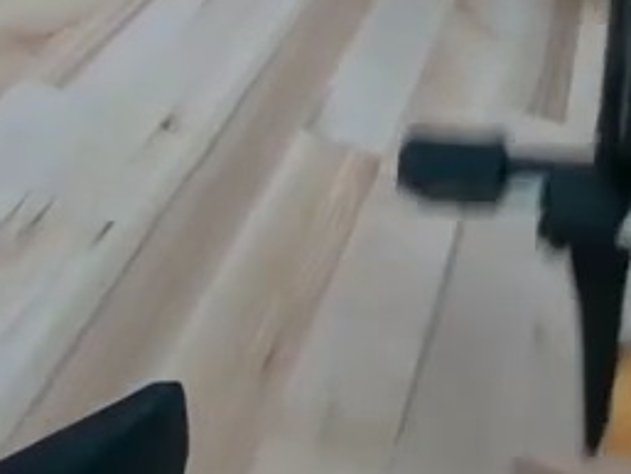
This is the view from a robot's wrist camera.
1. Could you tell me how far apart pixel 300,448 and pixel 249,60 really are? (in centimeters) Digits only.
23.8
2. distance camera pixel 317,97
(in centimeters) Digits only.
42.7
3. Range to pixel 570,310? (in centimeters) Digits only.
34.2
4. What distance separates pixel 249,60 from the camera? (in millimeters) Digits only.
441
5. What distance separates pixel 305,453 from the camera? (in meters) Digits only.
0.274
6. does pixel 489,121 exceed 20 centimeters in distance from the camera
Yes
